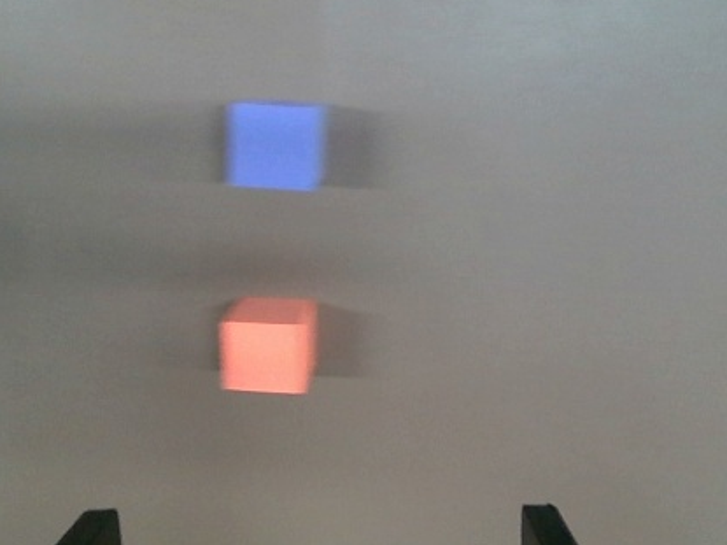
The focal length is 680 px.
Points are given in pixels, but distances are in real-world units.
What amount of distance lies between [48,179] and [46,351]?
0.161 metres

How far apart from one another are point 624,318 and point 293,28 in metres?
0.358

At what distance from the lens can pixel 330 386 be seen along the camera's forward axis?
61.0 cm

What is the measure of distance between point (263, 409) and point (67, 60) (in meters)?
0.338

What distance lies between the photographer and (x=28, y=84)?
1.794ft

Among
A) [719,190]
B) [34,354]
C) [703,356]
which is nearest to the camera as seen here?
[719,190]

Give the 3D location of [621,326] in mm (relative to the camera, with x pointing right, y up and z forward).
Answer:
(218, -46, 572)

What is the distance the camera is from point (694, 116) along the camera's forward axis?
0.515 metres

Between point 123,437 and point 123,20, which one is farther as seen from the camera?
point 123,437

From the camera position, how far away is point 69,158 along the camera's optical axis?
56.3 centimetres

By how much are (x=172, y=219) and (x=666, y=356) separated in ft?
1.432

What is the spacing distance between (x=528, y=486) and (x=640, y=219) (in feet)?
0.867

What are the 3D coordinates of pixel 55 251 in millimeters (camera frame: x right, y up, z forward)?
(-269, 18, 590)

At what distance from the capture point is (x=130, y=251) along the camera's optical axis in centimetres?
58.4

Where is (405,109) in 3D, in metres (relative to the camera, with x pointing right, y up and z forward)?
(0.033, 0.127, 0.530)

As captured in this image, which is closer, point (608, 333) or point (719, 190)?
point (719, 190)

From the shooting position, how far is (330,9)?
0.511 m

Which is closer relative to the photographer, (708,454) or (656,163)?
(656,163)

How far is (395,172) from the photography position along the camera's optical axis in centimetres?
54.6

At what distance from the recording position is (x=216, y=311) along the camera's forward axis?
595 mm

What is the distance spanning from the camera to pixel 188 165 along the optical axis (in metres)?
0.557

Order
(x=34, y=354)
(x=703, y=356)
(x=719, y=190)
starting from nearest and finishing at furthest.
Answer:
1. (x=719, y=190)
2. (x=703, y=356)
3. (x=34, y=354)

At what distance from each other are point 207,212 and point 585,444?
391 millimetres
